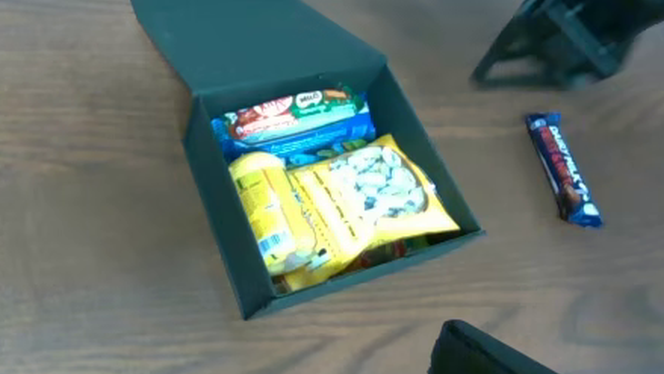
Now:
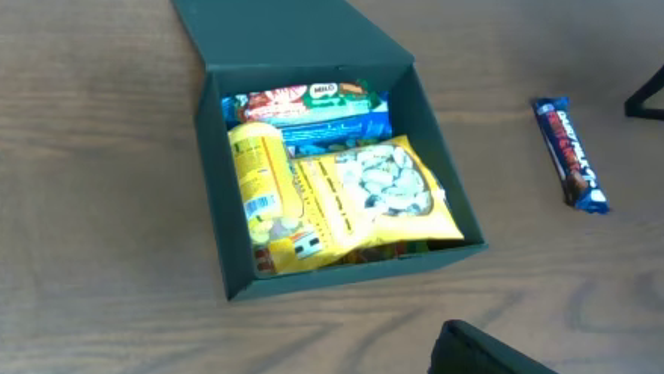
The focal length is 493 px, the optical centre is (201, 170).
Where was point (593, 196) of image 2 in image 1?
[586, 209]
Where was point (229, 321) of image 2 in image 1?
[227, 335]
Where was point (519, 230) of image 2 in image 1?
[514, 244]
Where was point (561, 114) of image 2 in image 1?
[554, 129]
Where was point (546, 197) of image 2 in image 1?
[540, 212]
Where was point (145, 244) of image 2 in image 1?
[144, 258]
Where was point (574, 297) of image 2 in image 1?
[569, 310]
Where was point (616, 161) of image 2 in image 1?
[608, 175]
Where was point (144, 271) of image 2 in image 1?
[143, 285]
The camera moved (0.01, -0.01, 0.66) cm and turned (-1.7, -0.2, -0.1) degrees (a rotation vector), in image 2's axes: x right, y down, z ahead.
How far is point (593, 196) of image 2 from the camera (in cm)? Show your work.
Match in image 1: (586, 209)
Lens distortion: small
With the camera's turn undone = (586, 209) rotated by (1.7, 0.2, 0.1) degrees = (588, 195)
Parallax in x = 588 − 593 = -5 px, too small to triangulate
Depth by eye ≈ 49.1 cm
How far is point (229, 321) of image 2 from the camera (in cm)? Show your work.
Match in image 1: (227, 335)
Lens distortion: small
With the camera's turn undone = (227, 335) rotated by (1.7, 0.2, 0.1) degrees = (228, 319)
Parallax in y = 319 − 321 = -2 px, too small to triangulate
Depth by eye ≈ 40.6 cm
